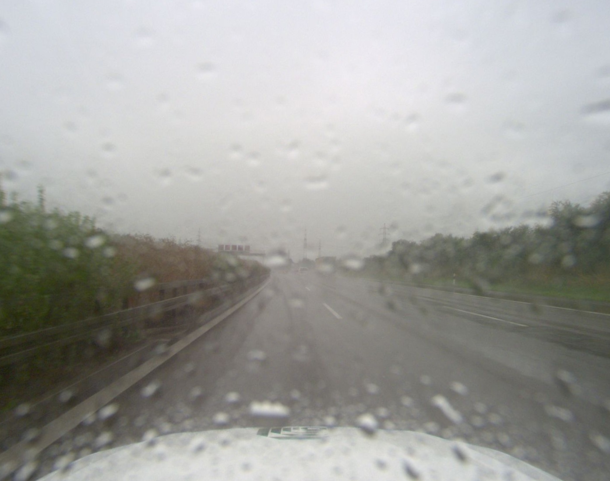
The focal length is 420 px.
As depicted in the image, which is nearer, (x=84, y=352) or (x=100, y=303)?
(x=84, y=352)

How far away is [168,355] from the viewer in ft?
24.3

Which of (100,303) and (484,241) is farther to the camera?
(484,241)

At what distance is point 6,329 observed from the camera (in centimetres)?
472

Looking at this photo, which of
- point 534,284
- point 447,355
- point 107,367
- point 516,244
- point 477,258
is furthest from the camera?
point 477,258

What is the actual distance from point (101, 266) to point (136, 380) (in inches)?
78.7

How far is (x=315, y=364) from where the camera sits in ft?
21.8

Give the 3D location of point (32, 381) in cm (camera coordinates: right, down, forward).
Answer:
(-321, 165, 474)

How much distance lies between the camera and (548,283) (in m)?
28.5

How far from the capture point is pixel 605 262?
26.1 meters

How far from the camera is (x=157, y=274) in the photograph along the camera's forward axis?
1146cm

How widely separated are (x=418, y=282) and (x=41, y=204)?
42163mm

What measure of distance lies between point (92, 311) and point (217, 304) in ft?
29.1

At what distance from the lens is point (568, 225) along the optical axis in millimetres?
30914

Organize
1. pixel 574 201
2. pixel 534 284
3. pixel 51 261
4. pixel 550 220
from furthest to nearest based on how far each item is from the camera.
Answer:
pixel 550 220, pixel 574 201, pixel 534 284, pixel 51 261

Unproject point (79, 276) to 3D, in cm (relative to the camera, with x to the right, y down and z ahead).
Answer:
(-348, 55, 632)

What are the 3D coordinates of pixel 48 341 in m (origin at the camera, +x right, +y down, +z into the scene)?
(-3.29, 1.29, 5.21)

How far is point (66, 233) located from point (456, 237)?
50.9 meters

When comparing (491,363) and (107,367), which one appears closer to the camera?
(107,367)

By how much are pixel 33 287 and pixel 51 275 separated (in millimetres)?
1251

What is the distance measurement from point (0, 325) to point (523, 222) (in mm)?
42084

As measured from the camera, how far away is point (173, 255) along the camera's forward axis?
13.2 meters

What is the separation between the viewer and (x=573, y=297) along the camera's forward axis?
2113 cm
